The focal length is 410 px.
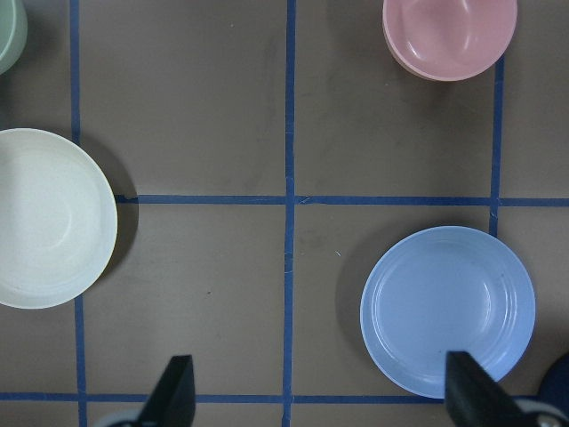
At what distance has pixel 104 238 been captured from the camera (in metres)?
0.464

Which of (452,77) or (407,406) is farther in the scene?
(407,406)

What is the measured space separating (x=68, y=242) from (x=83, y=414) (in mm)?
210

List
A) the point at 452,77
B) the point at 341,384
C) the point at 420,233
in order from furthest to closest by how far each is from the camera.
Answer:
the point at 341,384 → the point at 420,233 → the point at 452,77

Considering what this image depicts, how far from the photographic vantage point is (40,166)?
0.465 meters

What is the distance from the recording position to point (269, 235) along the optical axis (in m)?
0.481

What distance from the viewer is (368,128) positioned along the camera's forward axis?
0.473 metres

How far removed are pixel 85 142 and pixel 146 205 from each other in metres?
0.099

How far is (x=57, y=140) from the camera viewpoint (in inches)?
17.41

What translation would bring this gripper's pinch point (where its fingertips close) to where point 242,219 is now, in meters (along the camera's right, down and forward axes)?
(-0.063, -0.051, 0.319)

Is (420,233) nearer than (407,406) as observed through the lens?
Yes

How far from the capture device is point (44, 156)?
0.460 meters

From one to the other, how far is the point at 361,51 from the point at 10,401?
58.6 cm

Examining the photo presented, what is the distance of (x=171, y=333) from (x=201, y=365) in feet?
0.172

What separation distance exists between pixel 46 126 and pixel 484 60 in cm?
48.6

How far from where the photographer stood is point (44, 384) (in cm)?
49.2

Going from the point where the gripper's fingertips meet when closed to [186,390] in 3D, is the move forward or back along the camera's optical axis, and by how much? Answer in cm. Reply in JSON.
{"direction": "back", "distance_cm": 2.4}

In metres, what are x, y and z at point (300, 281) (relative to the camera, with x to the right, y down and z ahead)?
(0.016, 0.080, 0.486)

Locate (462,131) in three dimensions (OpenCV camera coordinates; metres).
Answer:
(0.202, -0.094, 0.474)

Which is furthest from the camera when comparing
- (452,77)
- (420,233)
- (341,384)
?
(341,384)

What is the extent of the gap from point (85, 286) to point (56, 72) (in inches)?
9.56

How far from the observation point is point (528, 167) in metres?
0.478

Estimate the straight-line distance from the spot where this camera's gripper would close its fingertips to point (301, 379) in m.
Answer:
0.363

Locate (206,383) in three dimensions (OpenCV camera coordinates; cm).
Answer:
(-9.5, 20.3, 49.3)

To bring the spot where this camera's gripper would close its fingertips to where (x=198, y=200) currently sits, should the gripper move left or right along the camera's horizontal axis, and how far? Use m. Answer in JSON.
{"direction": "left", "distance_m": 0.113}

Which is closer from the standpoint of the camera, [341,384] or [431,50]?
[431,50]

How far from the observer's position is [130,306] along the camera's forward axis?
485mm
